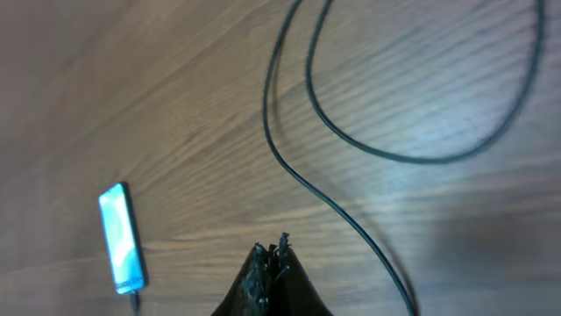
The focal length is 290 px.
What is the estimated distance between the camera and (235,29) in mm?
331

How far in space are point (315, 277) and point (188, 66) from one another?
0.296 meters

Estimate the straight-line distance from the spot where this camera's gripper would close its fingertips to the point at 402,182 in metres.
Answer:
0.169

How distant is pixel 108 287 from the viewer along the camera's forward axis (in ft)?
1.497

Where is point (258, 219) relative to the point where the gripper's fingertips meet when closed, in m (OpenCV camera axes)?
(-0.021, 0.031, 0.208)

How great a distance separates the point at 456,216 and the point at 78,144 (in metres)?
0.601

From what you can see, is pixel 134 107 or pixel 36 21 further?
pixel 36 21

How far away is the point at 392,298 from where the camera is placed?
9.06 inches

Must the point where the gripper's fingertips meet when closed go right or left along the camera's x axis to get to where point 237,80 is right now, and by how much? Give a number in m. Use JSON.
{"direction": "left", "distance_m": 0.046}

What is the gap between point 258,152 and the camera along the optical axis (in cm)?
30.6

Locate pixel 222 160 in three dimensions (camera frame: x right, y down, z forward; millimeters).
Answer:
(-65, 4, 333)

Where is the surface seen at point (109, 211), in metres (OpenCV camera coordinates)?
(-0.267, 0.086, 0.447)

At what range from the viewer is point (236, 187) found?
1.051 ft

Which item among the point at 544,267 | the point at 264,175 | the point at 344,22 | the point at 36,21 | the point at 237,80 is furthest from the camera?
the point at 36,21

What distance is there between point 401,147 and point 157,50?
0.359 m

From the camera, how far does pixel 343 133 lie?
0.837 feet

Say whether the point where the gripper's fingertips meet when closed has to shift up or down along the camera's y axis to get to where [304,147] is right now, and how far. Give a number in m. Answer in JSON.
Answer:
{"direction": "up", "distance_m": 0.043}

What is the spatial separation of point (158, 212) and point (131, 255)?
0.082 metres

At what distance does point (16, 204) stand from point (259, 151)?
2.434ft

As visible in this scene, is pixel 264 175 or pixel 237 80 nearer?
pixel 264 175

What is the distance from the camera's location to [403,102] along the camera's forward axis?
23.1 cm

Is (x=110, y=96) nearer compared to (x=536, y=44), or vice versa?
(x=536, y=44)

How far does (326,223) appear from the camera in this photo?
263 millimetres

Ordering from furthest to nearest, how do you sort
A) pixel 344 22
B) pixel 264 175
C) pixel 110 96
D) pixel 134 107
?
pixel 110 96, pixel 134 107, pixel 264 175, pixel 344 22

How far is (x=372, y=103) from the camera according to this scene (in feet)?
0.800

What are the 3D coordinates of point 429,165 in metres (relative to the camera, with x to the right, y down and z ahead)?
(0.118, 0.007, 0.219)

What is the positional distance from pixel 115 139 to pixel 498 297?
50.9 centimetres
